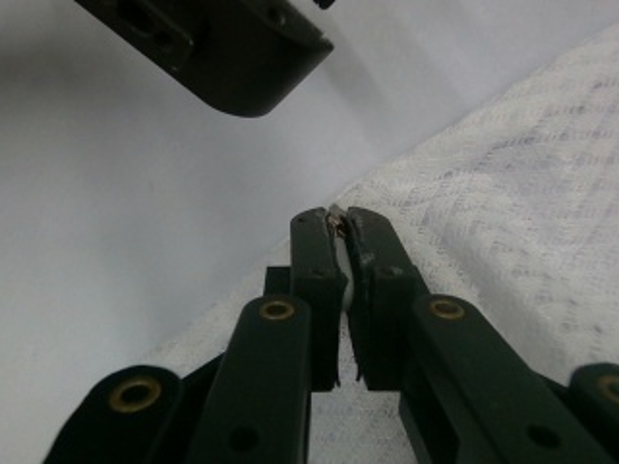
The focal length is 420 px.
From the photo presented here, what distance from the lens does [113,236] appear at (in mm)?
140

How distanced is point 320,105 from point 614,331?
0.099 meters

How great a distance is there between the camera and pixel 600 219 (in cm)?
9.8

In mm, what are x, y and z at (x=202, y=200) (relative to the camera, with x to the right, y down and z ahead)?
(-34, -10, 135)

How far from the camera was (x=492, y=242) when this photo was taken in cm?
10.3

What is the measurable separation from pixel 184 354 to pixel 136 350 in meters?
0.024

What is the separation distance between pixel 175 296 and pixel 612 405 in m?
0.108

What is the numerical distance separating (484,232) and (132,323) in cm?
10.4

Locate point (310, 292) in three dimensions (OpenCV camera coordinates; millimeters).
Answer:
(0, 11, 73)

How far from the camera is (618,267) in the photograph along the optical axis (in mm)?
95

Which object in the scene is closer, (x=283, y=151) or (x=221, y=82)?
(x=221, y=82)

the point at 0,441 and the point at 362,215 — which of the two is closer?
the point at 362,215

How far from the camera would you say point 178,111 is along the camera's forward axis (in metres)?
0.148

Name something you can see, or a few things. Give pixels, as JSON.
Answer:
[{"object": "mesh", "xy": [581, 194]}]

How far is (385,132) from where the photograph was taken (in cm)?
12.5

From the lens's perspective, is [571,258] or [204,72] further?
[571,258]

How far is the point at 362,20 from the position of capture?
0.466 feet

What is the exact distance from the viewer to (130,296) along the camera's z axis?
13.2cm
